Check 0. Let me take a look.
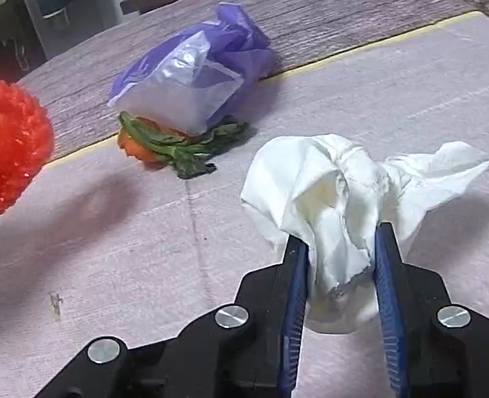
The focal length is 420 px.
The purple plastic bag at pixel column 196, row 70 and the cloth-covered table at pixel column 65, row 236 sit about fourteen centimetres from each other.
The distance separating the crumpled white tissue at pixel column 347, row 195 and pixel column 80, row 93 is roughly forty-six centimetres.
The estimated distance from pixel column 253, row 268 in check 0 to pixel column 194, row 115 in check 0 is eleven centimetres.
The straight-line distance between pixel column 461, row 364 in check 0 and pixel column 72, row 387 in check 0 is seven centimetres.
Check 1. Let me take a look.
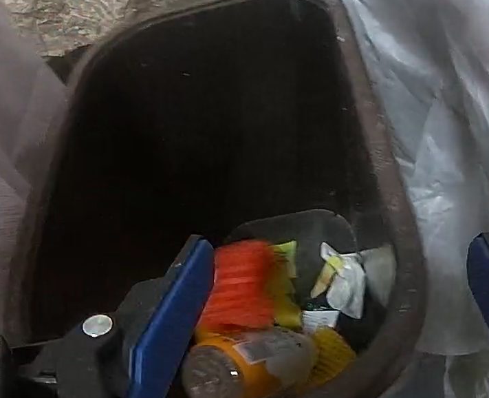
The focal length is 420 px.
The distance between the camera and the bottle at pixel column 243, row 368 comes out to twenty-seven centimetres.
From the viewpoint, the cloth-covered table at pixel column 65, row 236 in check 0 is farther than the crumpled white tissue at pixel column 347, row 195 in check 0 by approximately seventeen centimetres.
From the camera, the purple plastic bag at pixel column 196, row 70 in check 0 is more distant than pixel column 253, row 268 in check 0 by four centimetres.
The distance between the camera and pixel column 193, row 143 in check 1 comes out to forty-one centimetres.
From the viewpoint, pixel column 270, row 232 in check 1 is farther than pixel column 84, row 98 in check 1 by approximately twenty-two centimetres.
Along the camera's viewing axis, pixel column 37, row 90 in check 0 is fifty-seven centimetres out.
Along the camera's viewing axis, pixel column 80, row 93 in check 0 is forty-nine centimetres out.
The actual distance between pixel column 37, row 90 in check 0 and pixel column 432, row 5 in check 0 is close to fifty-five centimetres.
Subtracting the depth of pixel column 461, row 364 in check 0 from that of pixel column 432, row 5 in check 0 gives thirty centimetres.
